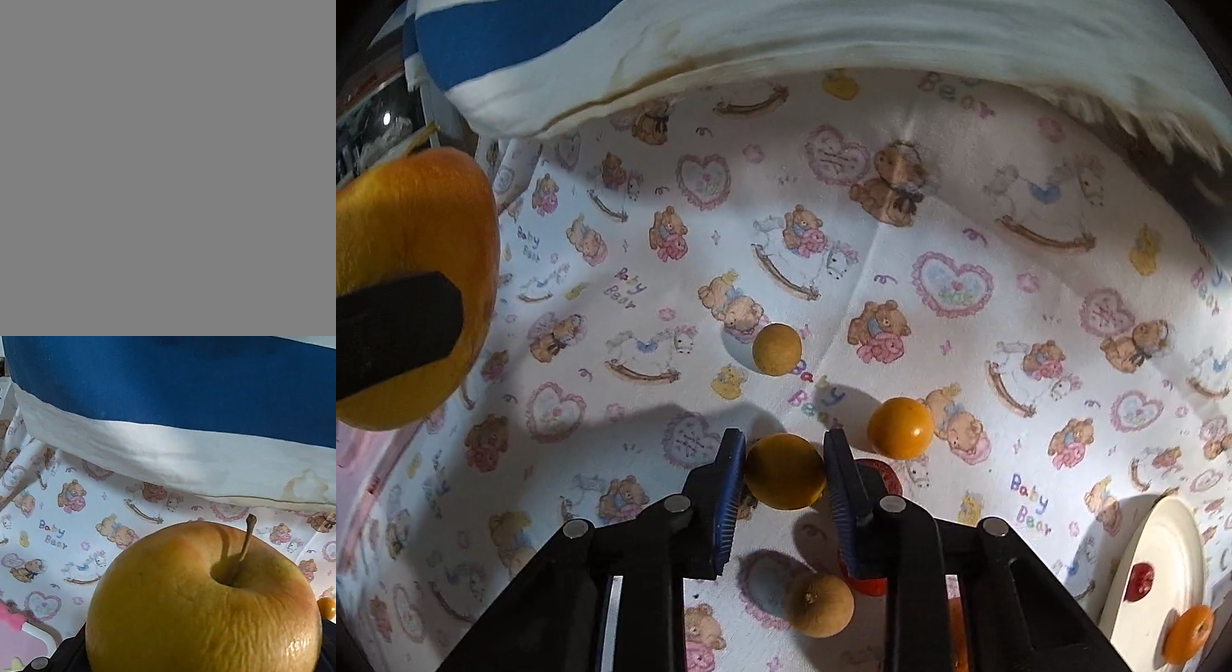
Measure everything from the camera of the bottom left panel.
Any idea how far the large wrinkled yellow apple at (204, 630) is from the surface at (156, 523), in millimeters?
191
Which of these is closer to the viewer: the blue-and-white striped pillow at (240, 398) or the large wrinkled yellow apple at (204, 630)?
large wrinkled yellow apple
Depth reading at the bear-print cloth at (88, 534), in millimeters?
250
